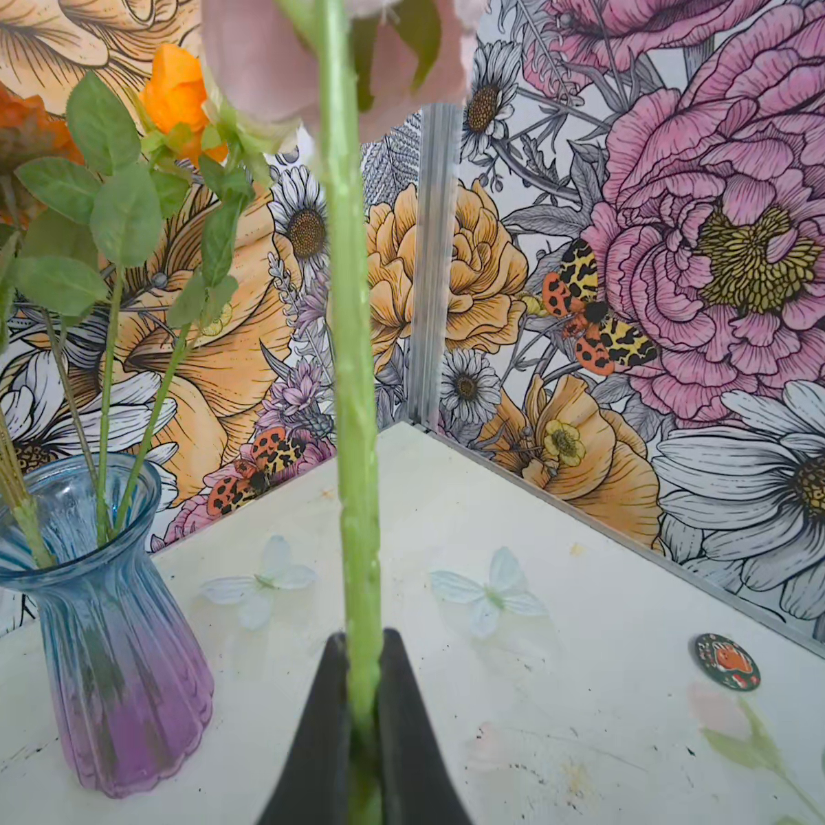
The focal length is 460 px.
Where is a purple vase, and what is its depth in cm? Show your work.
Location: (126, 665)
Edge pixels: (37, 470), (185, 758)
Apparent size = sqrt((185 - 37)^2 + (758 - 470)^2) = 324 px
True size ≈ 22.9 cm
Depth = focal length * true size / apparent size = 460 * 22.9 / 324 = 32.5 cm
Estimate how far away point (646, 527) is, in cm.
59.5
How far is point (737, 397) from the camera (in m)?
0.480
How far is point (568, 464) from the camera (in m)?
0.651
